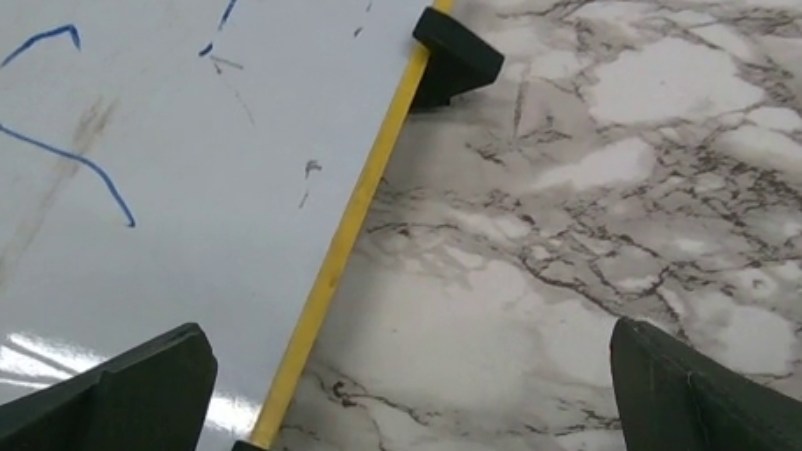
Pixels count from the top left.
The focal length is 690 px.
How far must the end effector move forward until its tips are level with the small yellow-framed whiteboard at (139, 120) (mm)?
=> 64
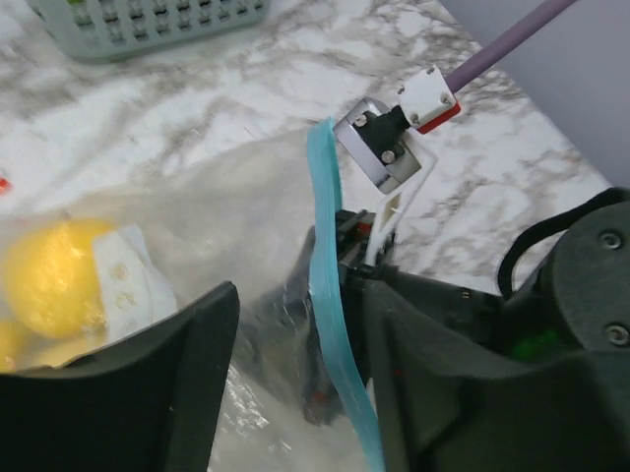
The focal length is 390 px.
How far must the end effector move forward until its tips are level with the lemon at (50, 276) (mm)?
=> 52
